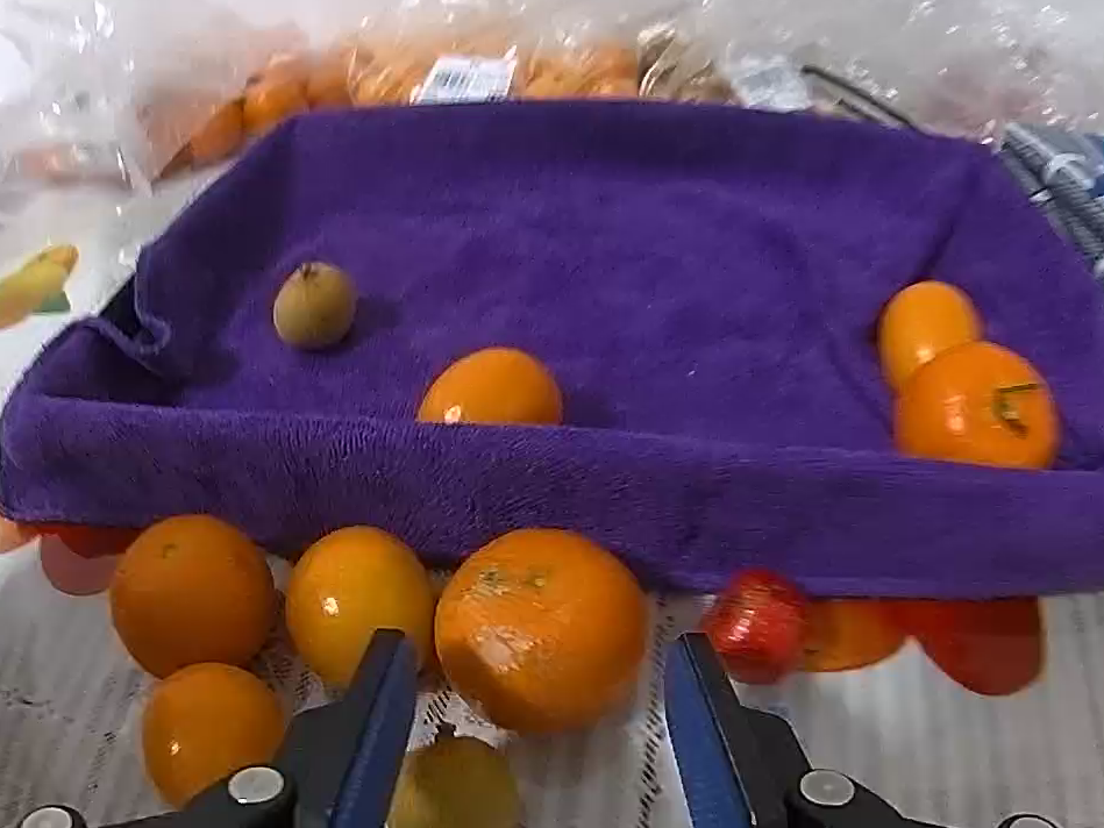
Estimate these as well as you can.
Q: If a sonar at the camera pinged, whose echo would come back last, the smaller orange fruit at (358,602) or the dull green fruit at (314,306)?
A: the dull green fruit
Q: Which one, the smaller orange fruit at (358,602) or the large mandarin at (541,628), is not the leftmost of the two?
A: the large mandarin
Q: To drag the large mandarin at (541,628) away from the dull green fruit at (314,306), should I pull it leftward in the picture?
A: no
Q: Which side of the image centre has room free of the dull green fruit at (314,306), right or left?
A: right
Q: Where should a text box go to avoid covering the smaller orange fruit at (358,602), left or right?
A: right
